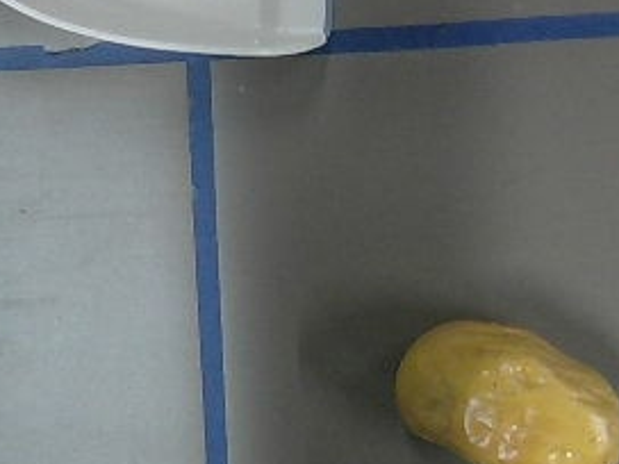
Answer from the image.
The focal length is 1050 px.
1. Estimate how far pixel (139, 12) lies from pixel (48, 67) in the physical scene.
60 mm
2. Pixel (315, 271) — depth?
455 mm
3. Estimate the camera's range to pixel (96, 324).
450 mm
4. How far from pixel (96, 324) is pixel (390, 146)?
147 mm
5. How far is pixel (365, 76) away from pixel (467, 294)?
104 mm
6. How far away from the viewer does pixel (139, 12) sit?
396 mm
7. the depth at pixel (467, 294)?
462 mm
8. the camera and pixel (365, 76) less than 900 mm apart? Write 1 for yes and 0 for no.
1
